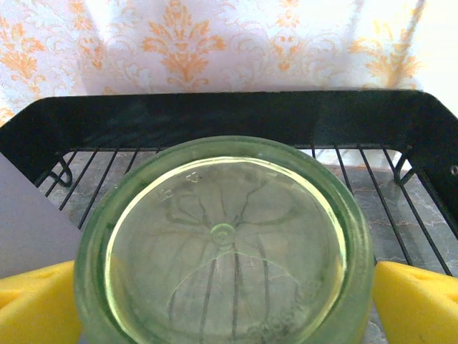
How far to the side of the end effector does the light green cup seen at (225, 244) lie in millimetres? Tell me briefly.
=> Estimate: 2 mm left.
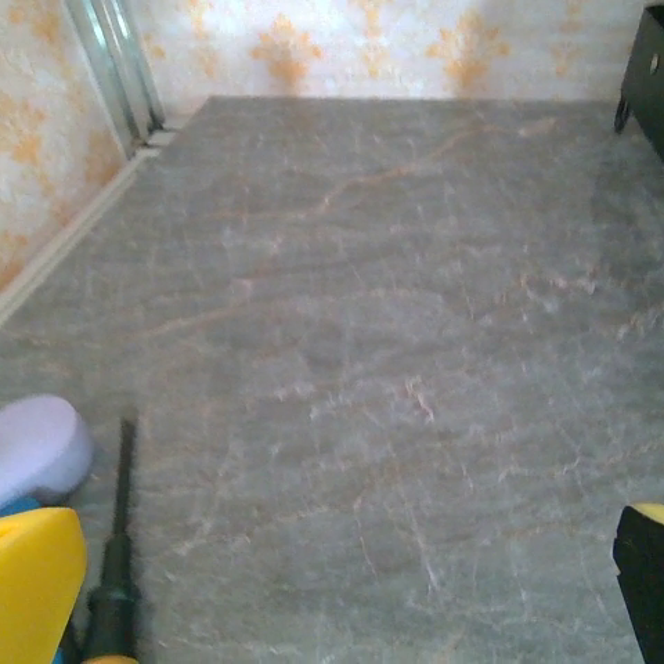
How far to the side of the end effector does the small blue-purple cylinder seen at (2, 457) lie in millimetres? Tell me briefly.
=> Estimate: 125 mm left.
